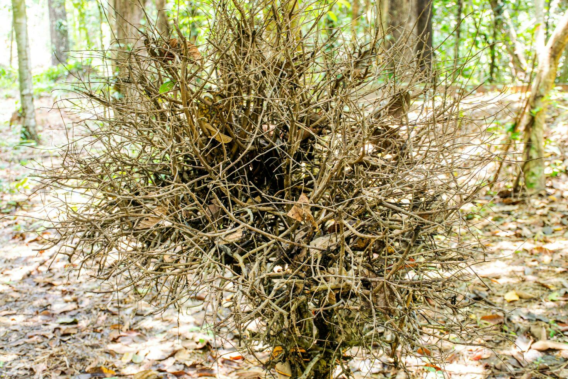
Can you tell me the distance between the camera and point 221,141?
2.14m

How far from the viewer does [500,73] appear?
1351 centimetres

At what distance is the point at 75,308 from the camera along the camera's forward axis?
15.2ft

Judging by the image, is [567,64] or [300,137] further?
[567,64]

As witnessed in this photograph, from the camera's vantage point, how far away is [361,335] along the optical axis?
2135 mm

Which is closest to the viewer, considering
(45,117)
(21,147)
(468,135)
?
(468,135)

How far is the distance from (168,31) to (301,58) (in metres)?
0.87

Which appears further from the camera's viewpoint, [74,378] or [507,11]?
[507,11]

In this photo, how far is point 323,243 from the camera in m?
2.11

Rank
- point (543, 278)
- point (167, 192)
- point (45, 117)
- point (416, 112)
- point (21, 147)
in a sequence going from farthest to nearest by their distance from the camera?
point (45, 117), point (21, 147), point (543, 278), point (416, 112), point (167, 192)

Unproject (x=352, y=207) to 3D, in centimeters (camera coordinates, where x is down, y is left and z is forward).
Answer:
(9, -32, 204)

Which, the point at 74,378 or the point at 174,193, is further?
the point at 74,378

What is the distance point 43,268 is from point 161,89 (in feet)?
13.6

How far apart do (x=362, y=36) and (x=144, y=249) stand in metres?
1.89

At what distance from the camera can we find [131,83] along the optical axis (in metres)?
2.69

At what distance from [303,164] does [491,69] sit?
37.1 feet

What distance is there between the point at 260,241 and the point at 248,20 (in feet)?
4.02

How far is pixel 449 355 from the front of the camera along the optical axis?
3.71 meters

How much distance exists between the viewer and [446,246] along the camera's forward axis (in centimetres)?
316

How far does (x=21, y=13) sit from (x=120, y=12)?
173 inches

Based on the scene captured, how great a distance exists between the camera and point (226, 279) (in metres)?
1.90

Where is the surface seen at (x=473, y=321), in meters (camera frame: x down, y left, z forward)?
(0.74, -1.06, 2.40)

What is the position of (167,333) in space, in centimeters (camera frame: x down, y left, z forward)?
(147, 118, 435)
